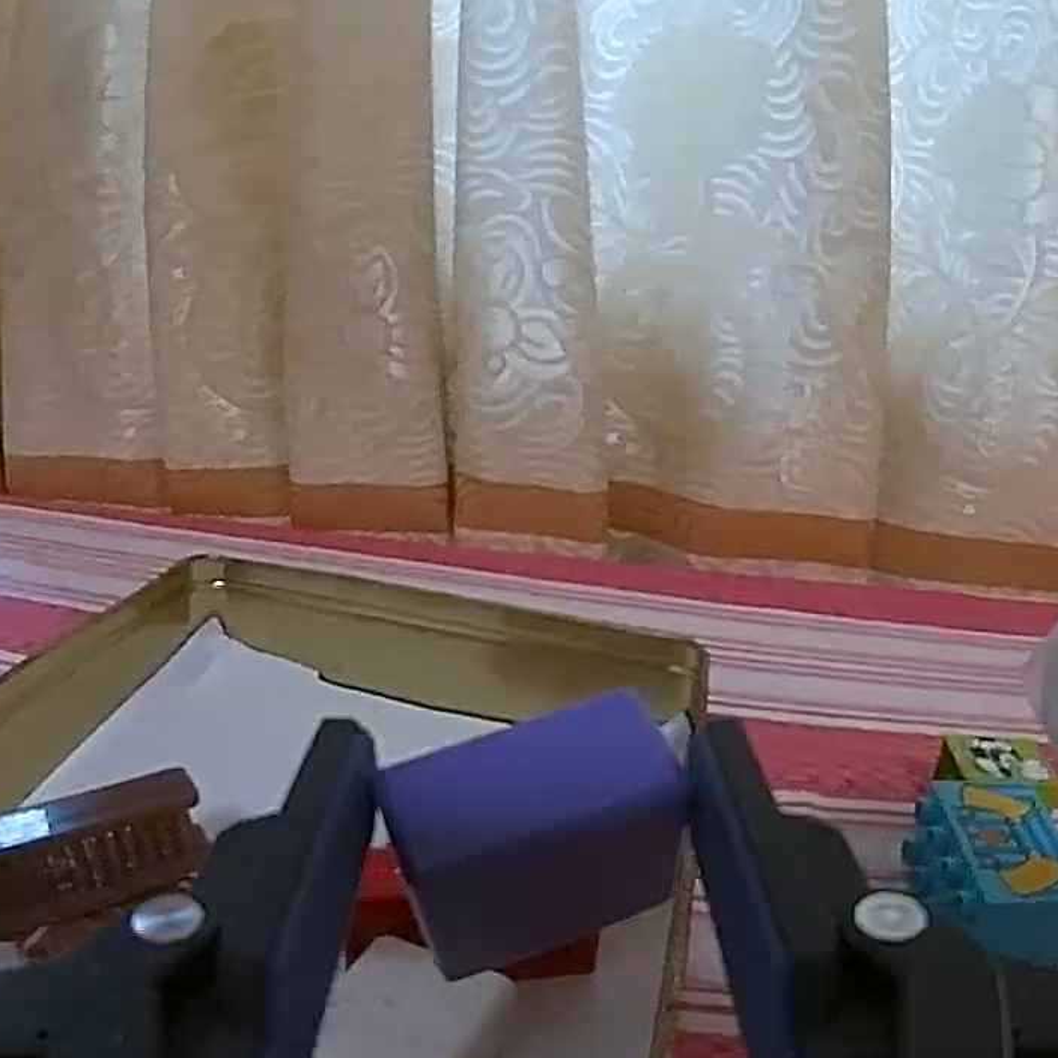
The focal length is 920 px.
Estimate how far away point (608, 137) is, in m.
0.492
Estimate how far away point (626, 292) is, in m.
0.508
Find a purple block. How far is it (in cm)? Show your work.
Position in the image: (533, 837)
Opposite edges: (405, 880), (685, 786)
Size in the image = sqrt((685 - 405)^2 + (880 - 786)^2) = 295 px
Actual size: about 3.7 cm
Distance = focal length * actual size / size in the image = 920 * 3.7 / 295 = 11.5 cm
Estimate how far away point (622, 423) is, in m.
0.530
